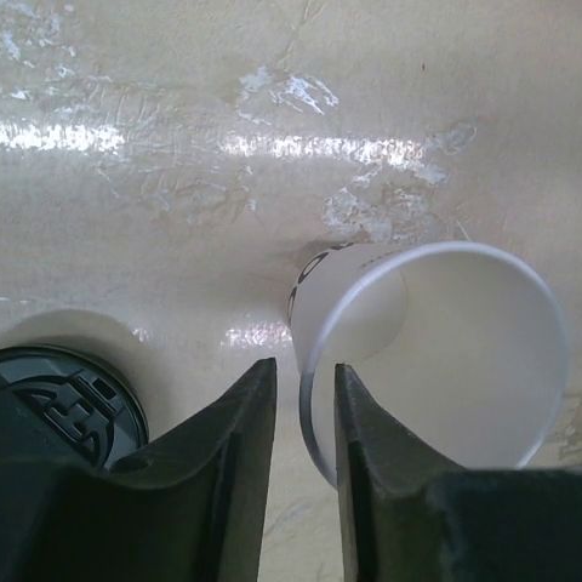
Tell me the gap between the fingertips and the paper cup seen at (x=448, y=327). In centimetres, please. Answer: 8.5
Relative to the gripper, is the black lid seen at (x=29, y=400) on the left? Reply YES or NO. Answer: YES.
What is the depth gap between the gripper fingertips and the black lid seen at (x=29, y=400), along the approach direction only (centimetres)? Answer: 2.5
